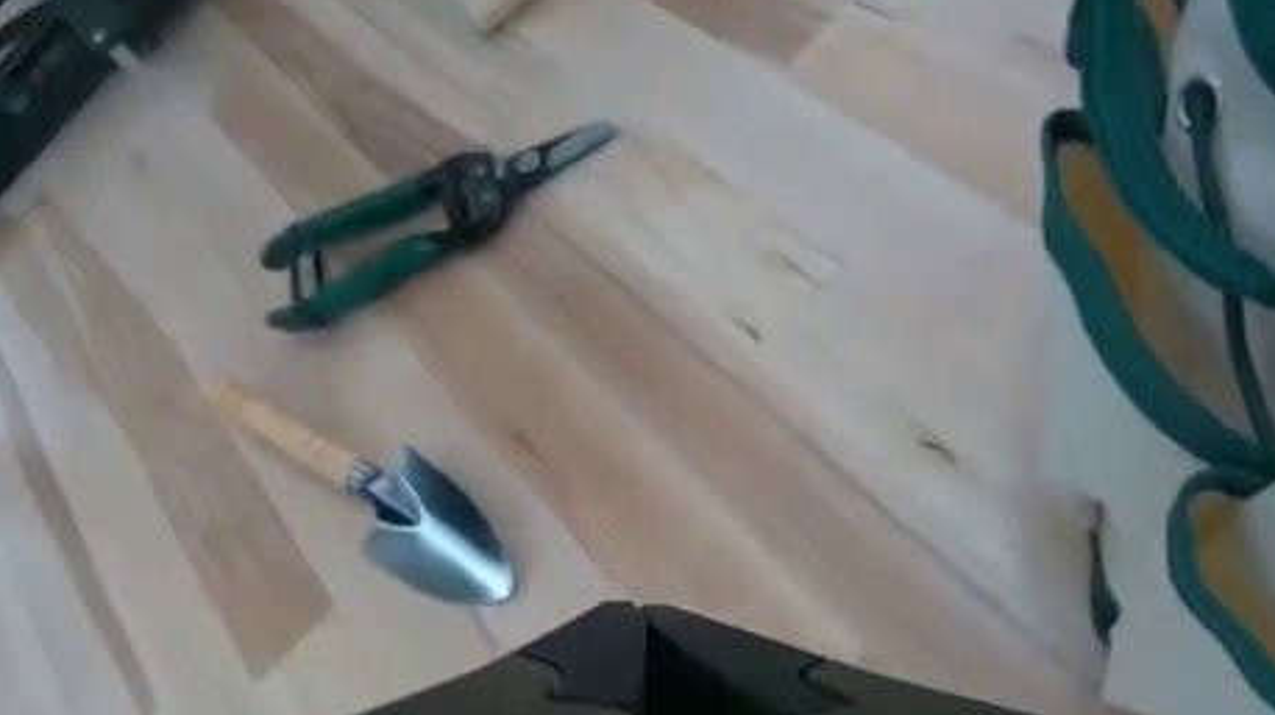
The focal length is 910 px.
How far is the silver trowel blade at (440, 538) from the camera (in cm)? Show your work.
True size ≈ 3.8 cm
Edges: (407, 579), (471, 502)
Apparent size = √((471 − 407)² + (579 − 502)²) = 100 px
Depth = focal length × true size / apparent size = 910 × 3.8 / 100 = 34.6 cm
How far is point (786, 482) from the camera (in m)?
0.29
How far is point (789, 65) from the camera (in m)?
0.34
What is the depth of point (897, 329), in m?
0.29
